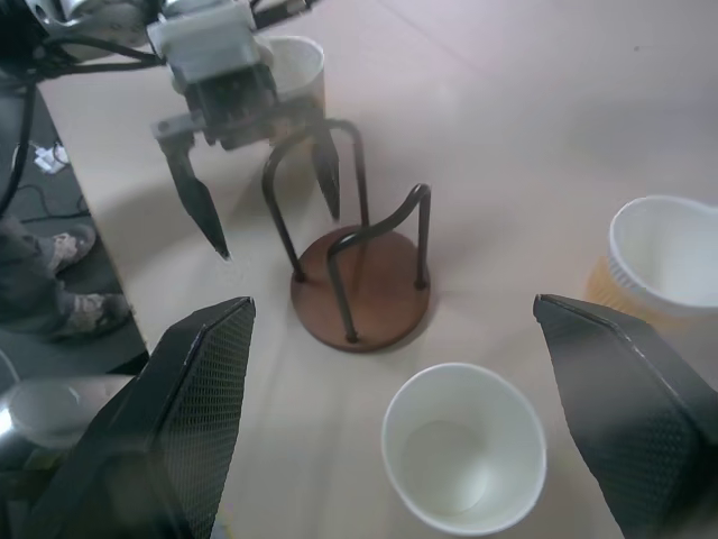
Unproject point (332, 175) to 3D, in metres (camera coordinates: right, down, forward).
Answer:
(-0.015, -0.067, 0.317)

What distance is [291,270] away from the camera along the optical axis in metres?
0.352

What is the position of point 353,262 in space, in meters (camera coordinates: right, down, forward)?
(0.000, -0.005, 0.344)

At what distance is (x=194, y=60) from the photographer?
0.217 metres

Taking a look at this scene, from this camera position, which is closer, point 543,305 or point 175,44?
point 543,305

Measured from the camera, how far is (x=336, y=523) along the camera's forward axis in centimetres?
26.1

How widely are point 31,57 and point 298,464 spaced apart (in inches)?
11.76

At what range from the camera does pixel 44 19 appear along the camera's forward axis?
248mm

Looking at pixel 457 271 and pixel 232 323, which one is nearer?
pixel 232 323

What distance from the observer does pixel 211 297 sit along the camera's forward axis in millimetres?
346

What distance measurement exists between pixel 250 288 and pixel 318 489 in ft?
0.504

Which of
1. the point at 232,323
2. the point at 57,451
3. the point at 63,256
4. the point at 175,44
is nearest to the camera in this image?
the point at 232,323

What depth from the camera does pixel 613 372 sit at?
7.3 cm

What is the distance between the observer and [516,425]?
0.215 metres

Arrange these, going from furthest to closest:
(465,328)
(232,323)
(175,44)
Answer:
(465,328), (175,44), (232,323)

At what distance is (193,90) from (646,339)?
22.4 cm

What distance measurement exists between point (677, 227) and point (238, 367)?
0.945 feet

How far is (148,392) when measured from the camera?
0.205ft

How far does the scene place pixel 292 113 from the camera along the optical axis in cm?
24.9

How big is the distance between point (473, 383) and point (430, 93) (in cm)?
32.8

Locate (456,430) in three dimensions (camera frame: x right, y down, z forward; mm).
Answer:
(65, 102, 279)

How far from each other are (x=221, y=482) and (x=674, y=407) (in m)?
0.073

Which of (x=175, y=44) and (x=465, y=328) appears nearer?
(x=175, y=44)
